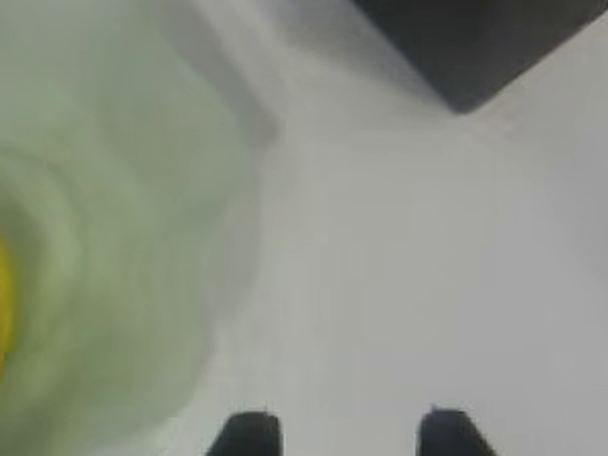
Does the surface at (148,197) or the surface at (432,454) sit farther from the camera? The surface at (148,197)
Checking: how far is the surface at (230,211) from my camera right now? 0.359 meters
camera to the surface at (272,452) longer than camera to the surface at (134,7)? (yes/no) No
